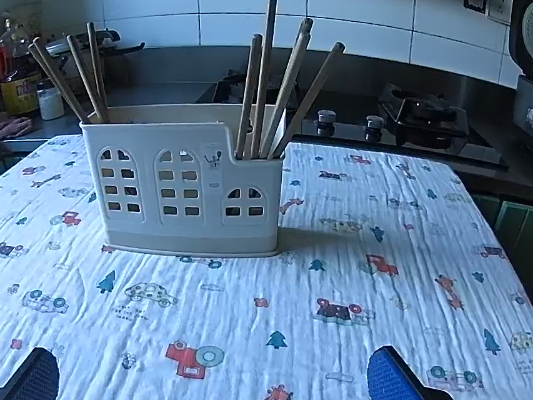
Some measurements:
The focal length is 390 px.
For a two-finger grasp, how wide is the white windowed utensil holder at (174, 192)? (Unit: centimeters) Answer: 18.5 cm
please estimate depth for the white windowed utensil holder at (174, 192)
(Unit: centimeters) Answer: 36.7 cm
